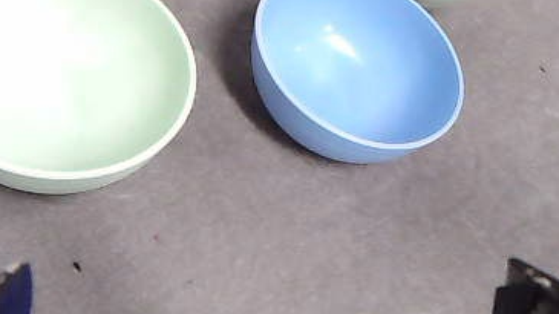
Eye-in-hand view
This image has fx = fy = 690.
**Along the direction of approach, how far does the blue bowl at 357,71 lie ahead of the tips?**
34.6 centimeters.

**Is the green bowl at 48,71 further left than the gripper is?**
Yes.

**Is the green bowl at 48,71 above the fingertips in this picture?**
Yes.

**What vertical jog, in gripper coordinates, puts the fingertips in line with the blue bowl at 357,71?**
4.7 centimeters down.

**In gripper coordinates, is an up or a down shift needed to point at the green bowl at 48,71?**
Down.

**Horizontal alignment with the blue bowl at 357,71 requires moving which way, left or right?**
Right.

